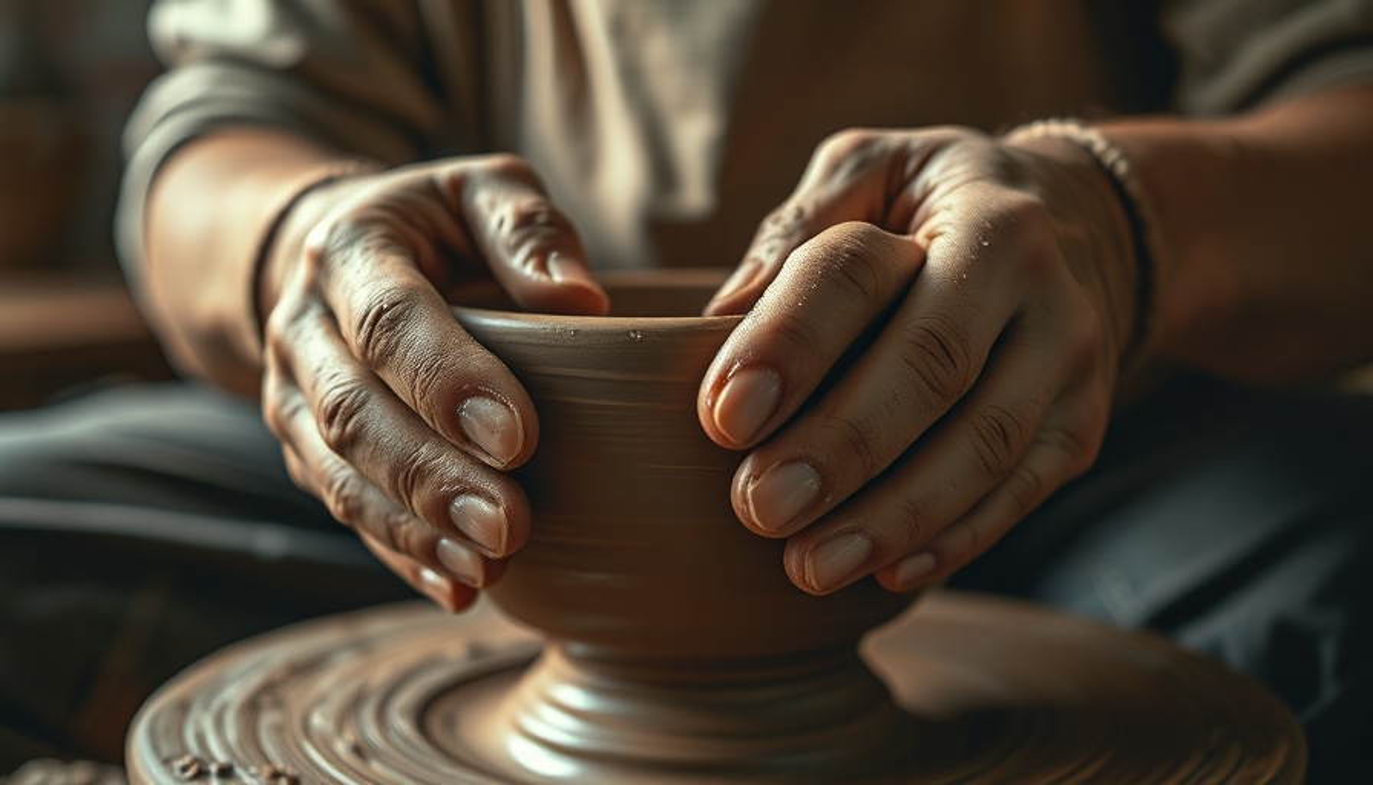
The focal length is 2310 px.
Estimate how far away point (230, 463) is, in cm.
75.0
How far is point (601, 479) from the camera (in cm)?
52.3
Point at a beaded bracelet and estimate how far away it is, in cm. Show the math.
Location: (1127, 204)
Endpoints: (1074, 118), (1148, 336)
Size in pixels = sqrt((1148 - 1074)^2 + (336 - 118)^2) = 230 px
True size: about 6.0 cm
Distance = focal length * true size / size in pixels = 2310 * 6.0 / 230 = 60.3 cm
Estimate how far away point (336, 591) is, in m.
0.742
